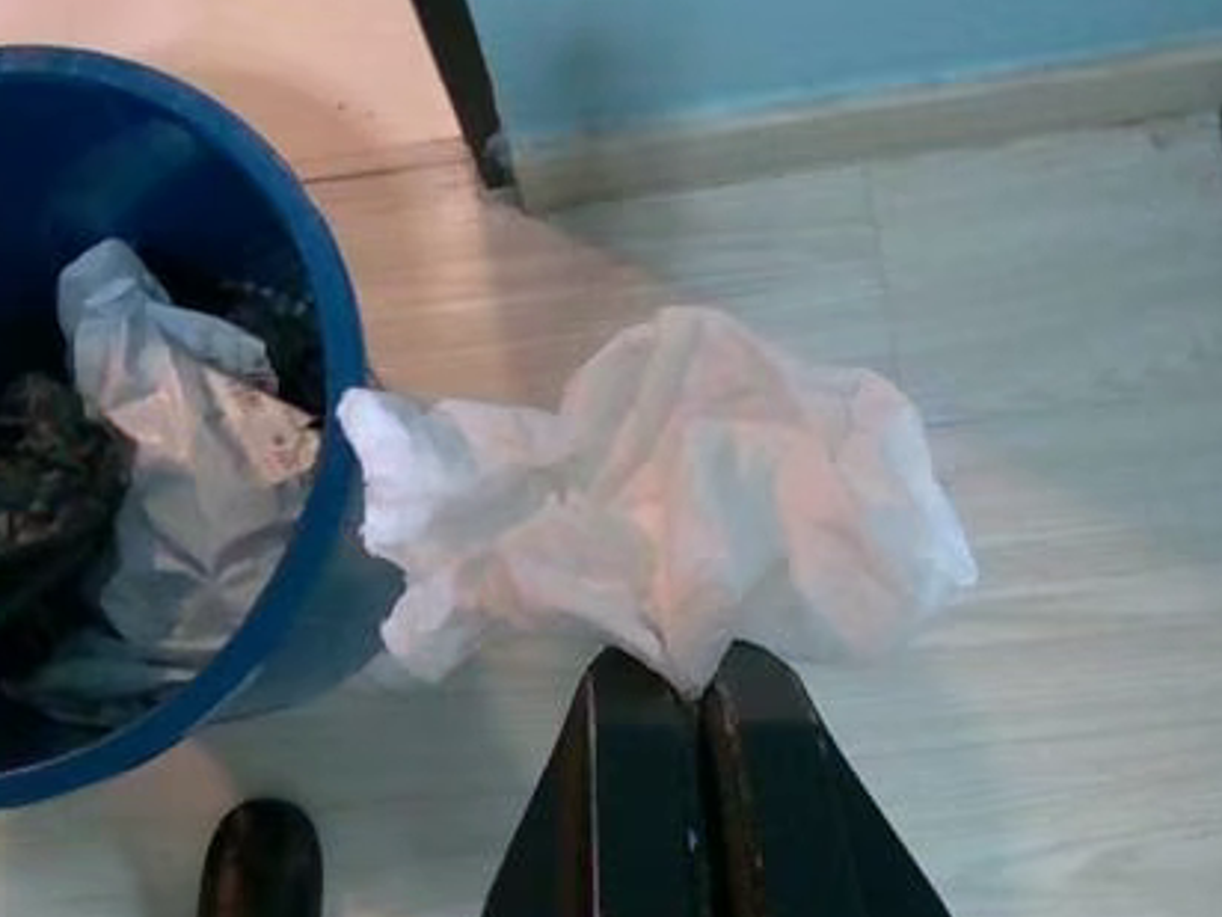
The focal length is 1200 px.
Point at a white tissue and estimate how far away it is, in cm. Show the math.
Position in the image: (716, 494)
Endpoints: (392, 560), (927, 453)
Apparent span = √((927 - 392)² + (560 - 453)²) = 546 px
Real span ≈ 5.0 cm
Depth = focal length × real span / apparent span = 1200 × 5.0 / 546 = 11.0 cm
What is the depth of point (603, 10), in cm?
56.8
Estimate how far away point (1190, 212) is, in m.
0.692
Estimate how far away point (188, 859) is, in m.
0.674
